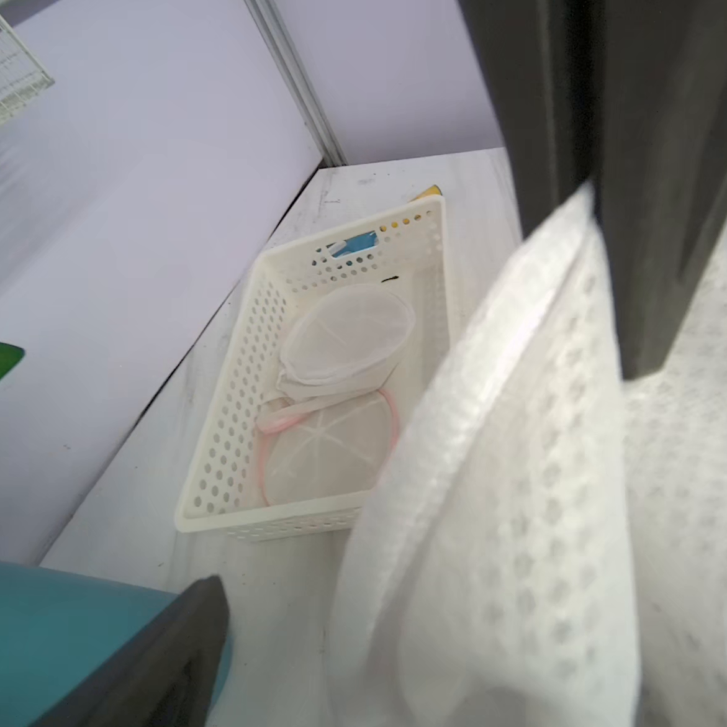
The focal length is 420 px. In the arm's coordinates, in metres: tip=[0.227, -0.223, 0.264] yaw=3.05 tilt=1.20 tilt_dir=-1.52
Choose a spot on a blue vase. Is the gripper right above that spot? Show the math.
Blue vase: at (13, 629)
Spot straight below the gripper: (549, 699)
Offset right in the image ≈ -0.254 m
Offset up in the image ≈ 0.022 m
Image right, in the arm's axes = (cos(yaw), sin(yaw)) = (cos(3.05), sin(3.05)) = (-0.996, 0.091)
Image up, in the arm's axes = (-sin(yaw), cos(yaw)) = (-0.091, -0.996)
Move = offset right × image right + offset up × image up = -0.254 × (-0.996, 0.091) + 0.022 × (-0.091, -0.996) = (0.251, -0.045) m
Goal = tip + move = (0.227, -0.223) + (0.251, -0.045) = (0.478, -0.268) m
Distance to move = √(0.251² + (-0.045)²) = 0.255 m
Lined up (within 0.02 m)? 0.255 ≥ 0.02, so no
